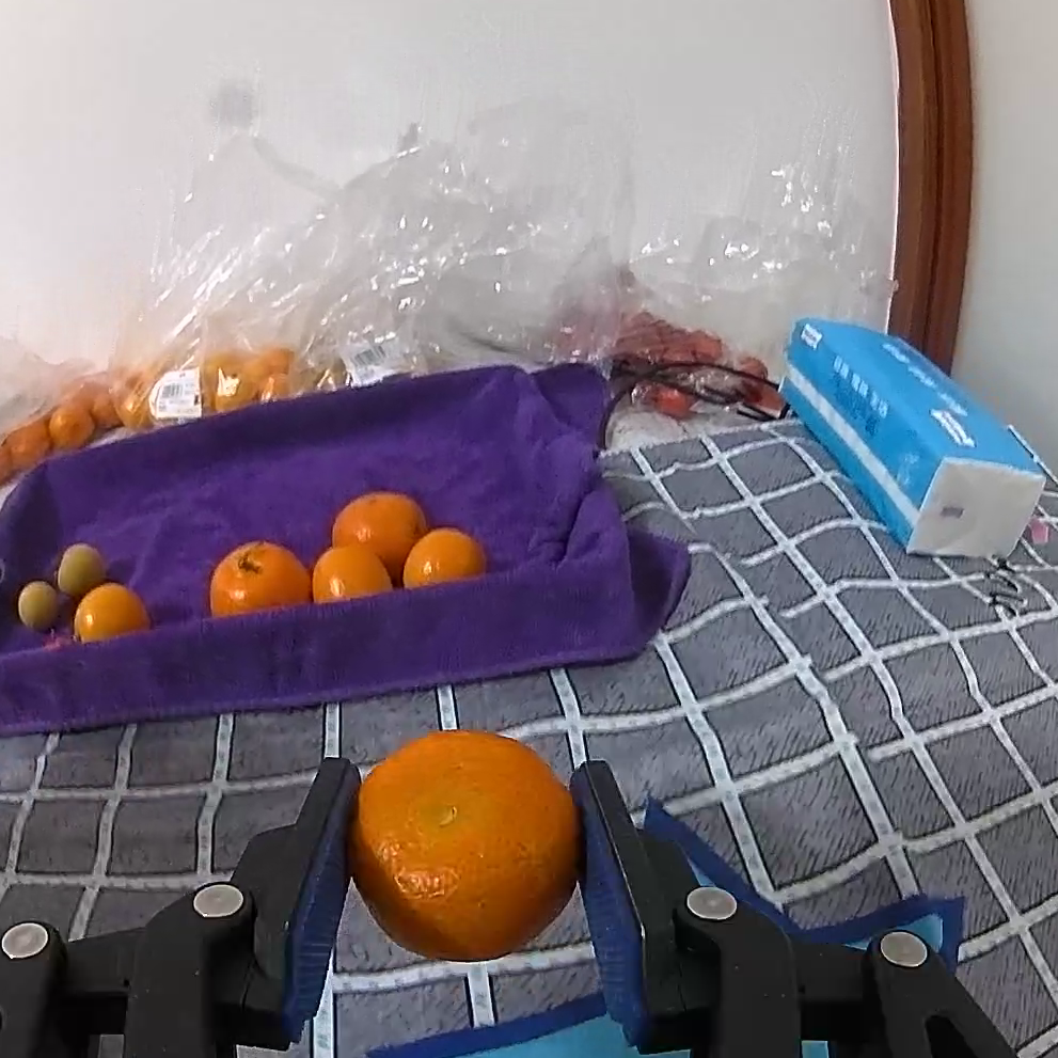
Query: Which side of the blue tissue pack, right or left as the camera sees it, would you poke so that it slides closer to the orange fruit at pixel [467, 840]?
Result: right
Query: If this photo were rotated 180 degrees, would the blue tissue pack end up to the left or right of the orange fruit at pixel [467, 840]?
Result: left
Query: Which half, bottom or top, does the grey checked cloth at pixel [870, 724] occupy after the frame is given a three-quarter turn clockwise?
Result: top
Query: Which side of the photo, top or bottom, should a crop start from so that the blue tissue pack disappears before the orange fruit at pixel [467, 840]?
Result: top
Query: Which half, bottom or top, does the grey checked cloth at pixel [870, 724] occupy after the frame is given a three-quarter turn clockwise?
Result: top
